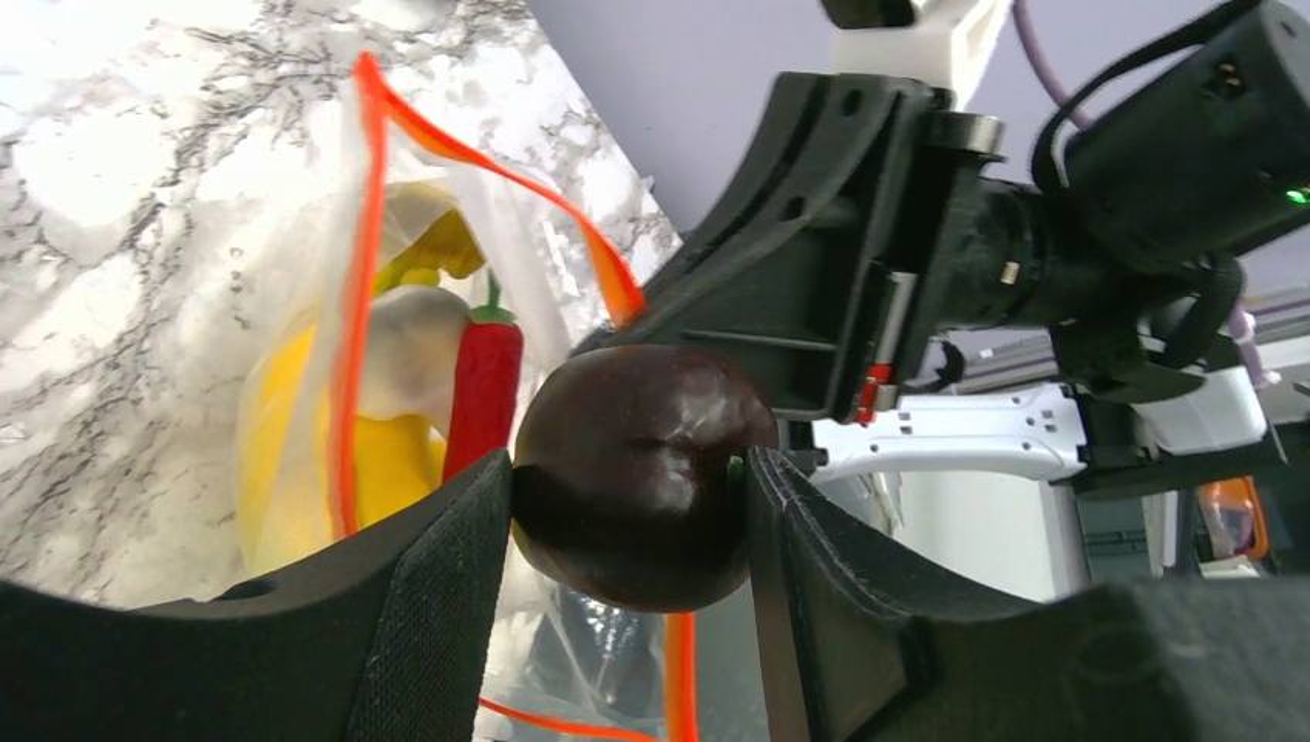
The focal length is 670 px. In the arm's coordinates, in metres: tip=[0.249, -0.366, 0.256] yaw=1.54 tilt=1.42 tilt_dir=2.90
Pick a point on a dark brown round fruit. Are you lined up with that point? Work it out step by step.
Dark brown round fruit: pixel (643, 418)
Going straight down, the gripper lands at: (628, 462)
Gap right in the picture ~ -0.012 m (measured in the arm's xy plane; from this camera angle, the point appears right of the landing spot)
Gap up in the picture ~ 0.004 m
Picture right, in the arm's axes = (cos(yaw), sin(yaw)) = (cos(1.54), sin(1.54)) = (0.031, 1.000)
Picture up, in the arm's axes = (-sin(yaw), cos(yaw)) = (-1.000, 0.031)
Move = gap right * picture right + gap up * picture up = -0.012 * (0.031, 1.000) + 0.004 * (-1.000, 0.031) = (-0.004, -0.012) m
New position = tip + move = (0.249, -0.366) + (-0.004, -0.012) = (0.245, -0.378) m
Distance to move = sqrt((-0.004)**2 + (-0.012)**2) = 0.013 m
Lined up (within 0.02 m)? 0.013 < 0.02, so yes
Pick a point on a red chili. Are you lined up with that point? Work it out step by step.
Red chili: pixel (488, 364)
Going straight down, the gripper lands at: (628, 462)
Gap right in the picture ~ 0.027 m (measured in the arm's xy plane; from this camera angle, the point appears left of the landing spot)
Gap up in the picture ~ 0.062 m
Picture right, in the arm's axes = (cos(yaw), sin(yaw)) = (cos(1.54), sin(1.54)) = (0.031, 1.000)
Picture up, in the arm's axes = (-sin(yaw), cos(yaw)) = (-1.000, 0.031)
Move = gap right * picture right + gap up * picture up = 0.027 * (0.031, 1.000) + 0.062 * (-1.000, 0.031) = (-0.061, 0.029) m
New position = tip + move = (0.249, -0.366) + (-0.061, 0.029) = (0.188, -0.337) m
Distance to move = sqrt((-0.061)**2 + 0.029**2) = 0.068 m
Lined up (within 0.02 m)? 0.068 >= 0.02, so no
